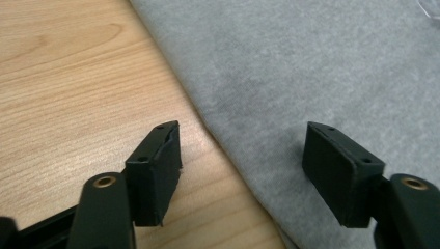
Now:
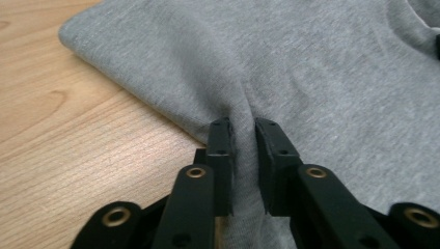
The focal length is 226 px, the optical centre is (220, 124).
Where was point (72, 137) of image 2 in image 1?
[126, 58]
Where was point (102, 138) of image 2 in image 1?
[152, 62]
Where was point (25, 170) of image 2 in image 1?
[87, 78]
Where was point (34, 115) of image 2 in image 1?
[95, 39]
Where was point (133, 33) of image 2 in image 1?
out of view
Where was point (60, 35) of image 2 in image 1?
out of view
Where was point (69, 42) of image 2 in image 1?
out of view
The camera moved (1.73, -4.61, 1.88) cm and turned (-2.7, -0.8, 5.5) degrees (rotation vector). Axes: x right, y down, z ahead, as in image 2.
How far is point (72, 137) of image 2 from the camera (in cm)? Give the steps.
Same point in image 1: (126, 58)
Lens distortion: small
Without the rotation = (126, 58) rotated by (2.7, 0.8, -5.5) degrees = (122, 56)
Parallax in y = 56 - 137 = -81 px
Pixels from centre = 56 - 124 = -68 px
Depth = (focal length * move down - pixels from centre * move ahead) / parallax = (226 * (-4.61) - (-68) * 1.88) / (-81) = (-1041.86 - (-127.84)) / (-81) = -914.02 / (-81) = 11.3 cm
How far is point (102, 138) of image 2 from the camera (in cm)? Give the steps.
Same point in image 1: (152, 62)
Lens distortion: small
Without the rotation = (152, 62) rotated by (2.7, 0.8, -5.5) degrees = (148, 57)
Parallax in y = 57 - 138 = -81 px
Pixels from centre = 57 - 124 = -67 px
Depth = (focal length * move down - pixels from centre * move ahead) / parallax = (226 * (-4.61) - (-67) * 1.88) / (-81) = (-1041.86 - (-125.96)) / (-81) = -915.9 / (-81) = 11.3 cm
